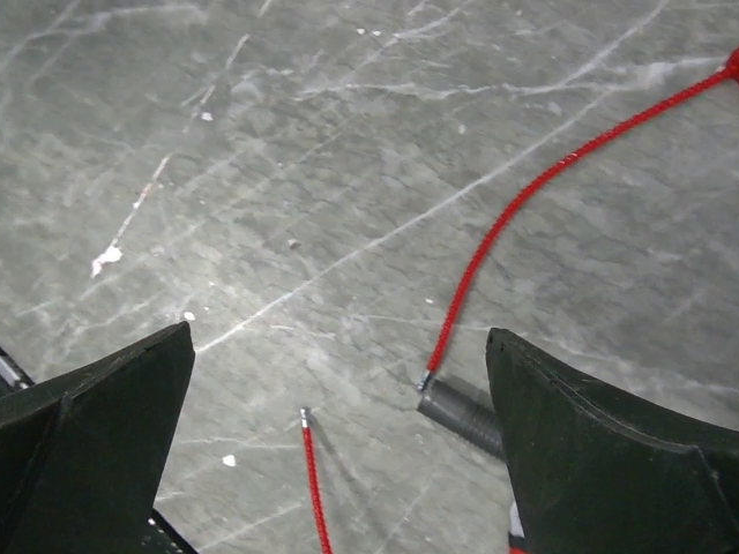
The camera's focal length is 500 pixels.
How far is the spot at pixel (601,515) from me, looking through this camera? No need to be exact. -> Estimated at 0.08 m.
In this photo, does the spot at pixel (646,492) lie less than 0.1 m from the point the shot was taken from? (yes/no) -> yes
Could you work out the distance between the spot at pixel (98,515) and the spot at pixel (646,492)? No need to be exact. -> I'd say 0.10 m.
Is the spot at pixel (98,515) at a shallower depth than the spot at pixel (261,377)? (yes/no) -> yes
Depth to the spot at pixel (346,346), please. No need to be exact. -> The spot at pixel (346,346) sits about 0.33 m away.
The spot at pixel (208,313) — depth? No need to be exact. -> Roughly 0.35 m.
